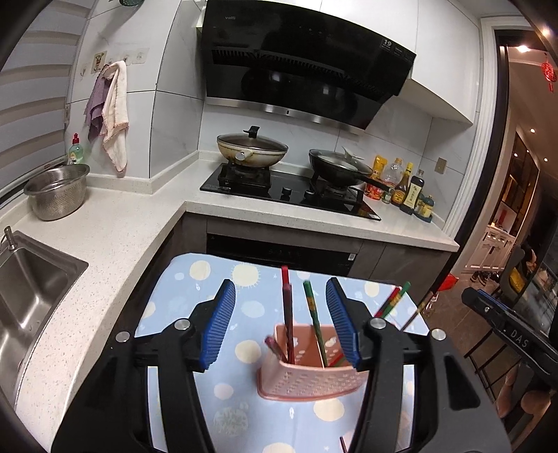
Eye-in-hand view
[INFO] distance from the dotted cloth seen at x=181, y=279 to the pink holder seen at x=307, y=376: 353 mm
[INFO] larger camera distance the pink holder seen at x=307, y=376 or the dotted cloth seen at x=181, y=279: the dotted cloth
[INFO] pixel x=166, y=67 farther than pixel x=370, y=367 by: 423 mm
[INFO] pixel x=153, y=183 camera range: 643 mm
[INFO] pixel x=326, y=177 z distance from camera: 954 mm
